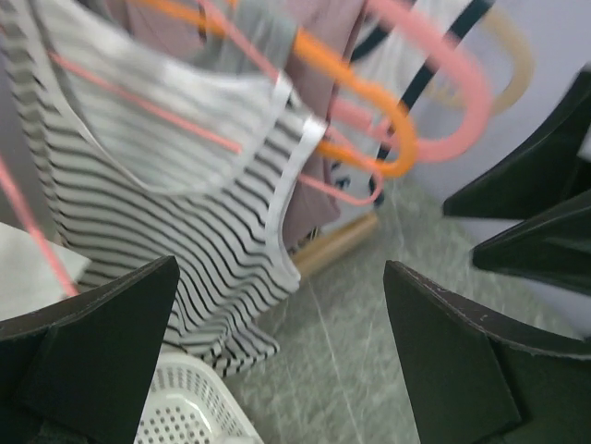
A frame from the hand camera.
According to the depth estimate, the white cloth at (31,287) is 0.235 metres from the camera.
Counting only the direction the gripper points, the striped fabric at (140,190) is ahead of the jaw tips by 0.165 metres.
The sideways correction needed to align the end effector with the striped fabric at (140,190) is 0.145 metres to the left.
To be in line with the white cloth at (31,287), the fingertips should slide 0.167 metres to the left.
